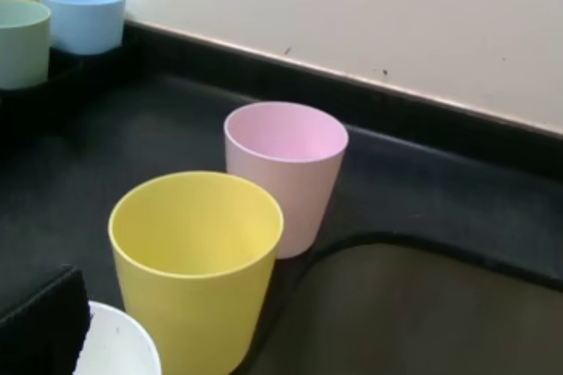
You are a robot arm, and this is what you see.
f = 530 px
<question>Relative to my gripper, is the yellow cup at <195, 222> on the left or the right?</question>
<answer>Left, judging by the image.</answer>
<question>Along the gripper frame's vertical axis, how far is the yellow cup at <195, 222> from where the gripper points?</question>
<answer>Shift 10.7 centimetres down.</answer>
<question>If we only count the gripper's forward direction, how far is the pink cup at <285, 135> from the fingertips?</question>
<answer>Around 23.8 centimetres to go.</answer>
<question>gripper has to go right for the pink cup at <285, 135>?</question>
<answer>No.</answer>
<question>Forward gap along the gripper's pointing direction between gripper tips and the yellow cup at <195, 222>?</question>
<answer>Still 14.9 centimetres.</answer>
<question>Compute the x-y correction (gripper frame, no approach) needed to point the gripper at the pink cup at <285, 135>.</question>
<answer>It's 4.3 centimetres left and 10.5 centimetres down.</answer>
